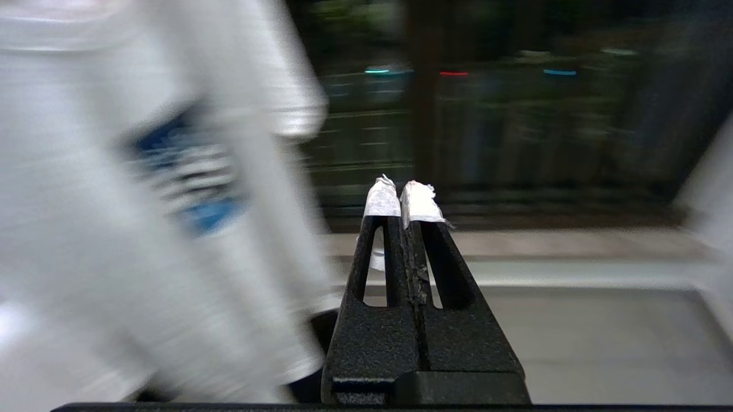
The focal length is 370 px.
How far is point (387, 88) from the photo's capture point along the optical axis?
0.915 m

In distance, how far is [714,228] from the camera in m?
1.013

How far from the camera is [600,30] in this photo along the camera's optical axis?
0.763 meters

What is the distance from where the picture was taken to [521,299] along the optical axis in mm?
1285

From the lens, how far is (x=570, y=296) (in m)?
1.263

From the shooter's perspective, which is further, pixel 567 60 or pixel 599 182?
pixel 599 182

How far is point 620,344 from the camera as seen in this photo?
1130 millimetres

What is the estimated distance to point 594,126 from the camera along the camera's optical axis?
36.93 inches

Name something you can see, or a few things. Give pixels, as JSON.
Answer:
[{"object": "white garment", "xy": [144, 229]}]

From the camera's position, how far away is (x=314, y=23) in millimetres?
817

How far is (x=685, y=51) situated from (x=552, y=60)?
0.893ft

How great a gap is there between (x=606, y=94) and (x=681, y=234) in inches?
20.54

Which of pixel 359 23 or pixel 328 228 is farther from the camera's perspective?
pixel 328 228

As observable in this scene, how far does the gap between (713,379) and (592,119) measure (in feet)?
2.692

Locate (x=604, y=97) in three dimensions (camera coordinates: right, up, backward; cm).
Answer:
(55.8, 25.6, -87.8)

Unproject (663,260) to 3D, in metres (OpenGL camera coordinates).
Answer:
(0.836, -0.158, -1.045)

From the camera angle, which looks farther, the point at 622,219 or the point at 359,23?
the point at 622,219

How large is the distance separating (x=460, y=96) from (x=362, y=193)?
1.455ft
